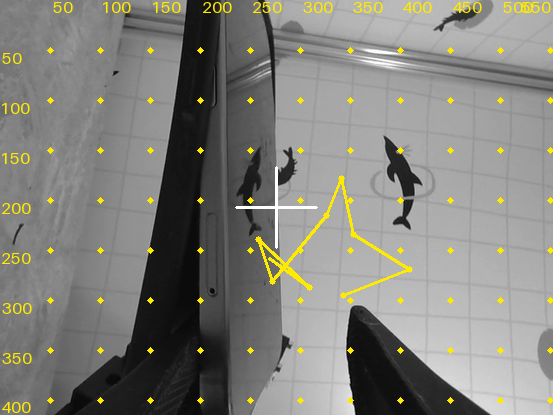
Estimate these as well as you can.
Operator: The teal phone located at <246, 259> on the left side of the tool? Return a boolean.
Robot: true
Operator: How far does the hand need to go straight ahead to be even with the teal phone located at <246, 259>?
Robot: ~15 mm
